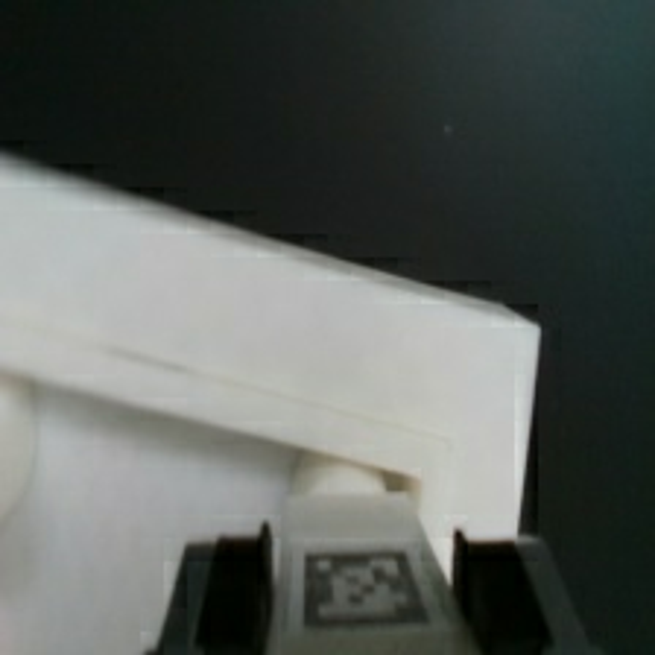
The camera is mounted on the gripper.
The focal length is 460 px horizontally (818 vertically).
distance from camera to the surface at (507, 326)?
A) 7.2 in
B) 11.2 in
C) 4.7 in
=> C
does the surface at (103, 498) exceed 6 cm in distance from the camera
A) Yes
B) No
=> A
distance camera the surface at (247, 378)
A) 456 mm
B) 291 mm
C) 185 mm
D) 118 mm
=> D
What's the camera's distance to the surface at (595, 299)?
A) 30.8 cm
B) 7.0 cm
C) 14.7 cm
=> C
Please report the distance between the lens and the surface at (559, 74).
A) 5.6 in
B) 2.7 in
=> A
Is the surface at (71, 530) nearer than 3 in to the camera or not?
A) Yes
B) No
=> B
